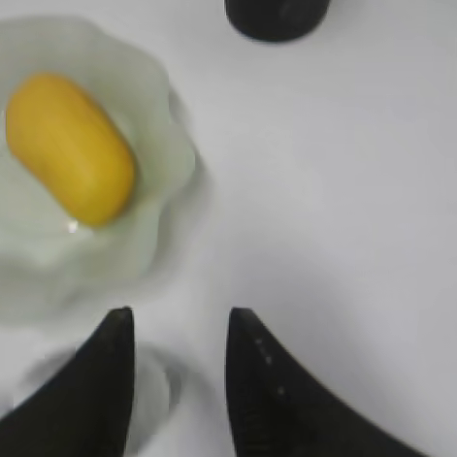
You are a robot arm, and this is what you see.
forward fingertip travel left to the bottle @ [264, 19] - 265 millimeters
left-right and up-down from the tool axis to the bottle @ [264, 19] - right: 63 millimeters and up: 80 millimeters
